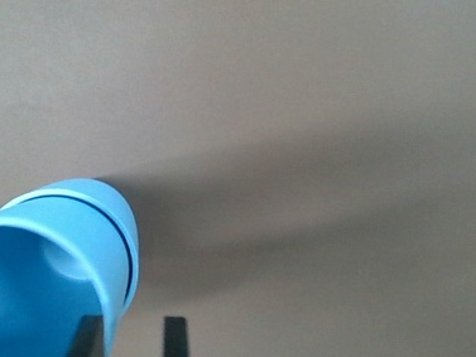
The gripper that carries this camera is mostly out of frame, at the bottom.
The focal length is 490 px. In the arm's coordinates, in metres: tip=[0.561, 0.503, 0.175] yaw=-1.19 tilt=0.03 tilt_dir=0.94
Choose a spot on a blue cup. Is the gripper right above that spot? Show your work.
Blue cup: at (4, 288)
Where the gripper would land: (154, 231)
Error right in the picture ≈ -0.070 m
Error up in the picture ≈ -0.005 m
Picture right, in the arm's axes = (cos(yaw), sin(yaw)) = (cos(-1.19), sin(-1.19)) = (0.372, -0.928)
Picture up, in the arm's axes = (-sin(yaw), cos(yaw)) = (0.928, 0.372)
Move = error right * picture right + error up * picture up = -0.070 * (0.372, -0.928) + (-0.005) * (0.928, 0.372) = (-0.031, 0.063) m
Target = tip + move = (0.561, 0.503) + (-0.031, 0.063) = (0.530, 0.566) m
Distance to move = sqrt((-0.031)^2 + 0.063^2) = 0.070 m
Lined up (within 0.02 m)? 0.070 >= 0.02, so no
